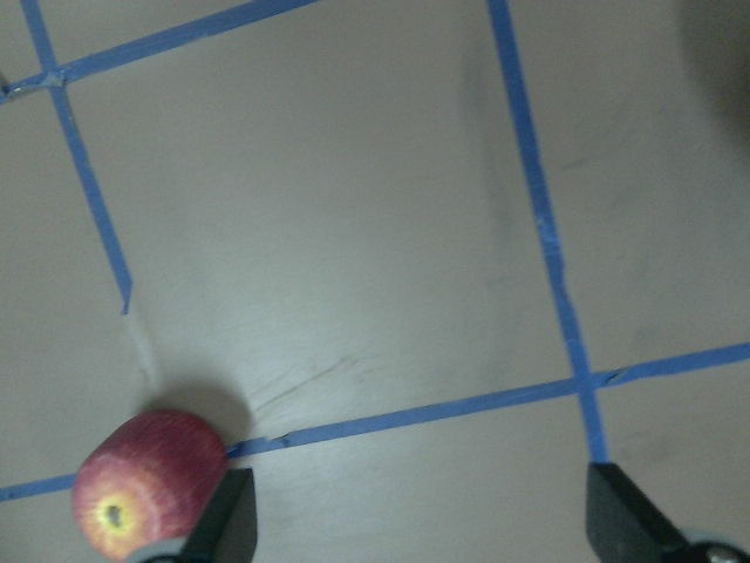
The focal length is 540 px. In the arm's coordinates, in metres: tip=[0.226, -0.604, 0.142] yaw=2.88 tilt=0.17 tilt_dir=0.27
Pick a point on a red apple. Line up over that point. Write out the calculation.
Red apple: at (144, 487)
Where the gripper would land: (437, 343)
Gap right in the image: about -0.147 m
Gap up in the image: about -0.065 m
Image right, in the arm's axes = (cos(yaw), sin(yaw)) = (cos(2.88), sin(2.88)) = (-0.966, 0.259)
Image up, in the arm's axes = (-sin(yaw), cos(yaw)) = (-0.259, -0.966)
Move = gap right * image right + gap up * image up = -0.147 * (-0.966, 0.259) + (-0.065) * (-0.259, -0.966) = (0.159, 0.025) m
New position = tip + move = (0.226, -0.604) + (0.159, 0.025) = (0.385, -0.579) m
Distance to move = sqrt(0.159^2 + 0.025^2) = 0.161 m
Lined up to begin with (within 0.02 m)? 0.161 >= 0.02, so no
